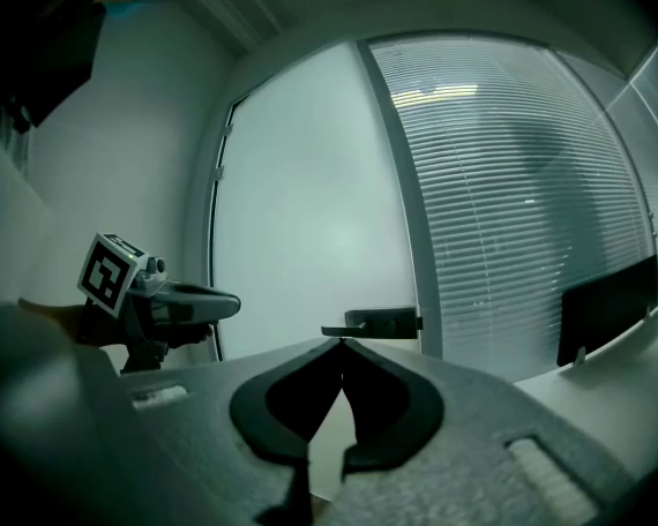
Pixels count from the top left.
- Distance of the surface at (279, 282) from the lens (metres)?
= 0.609
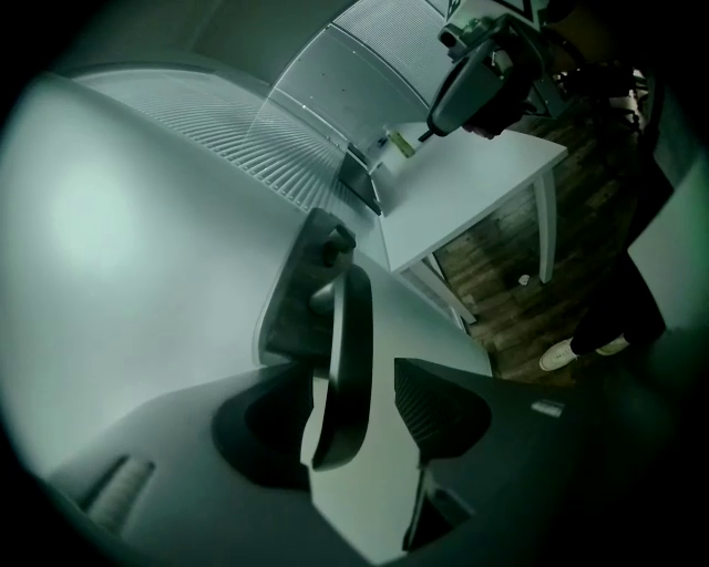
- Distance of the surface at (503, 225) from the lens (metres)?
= 0.899
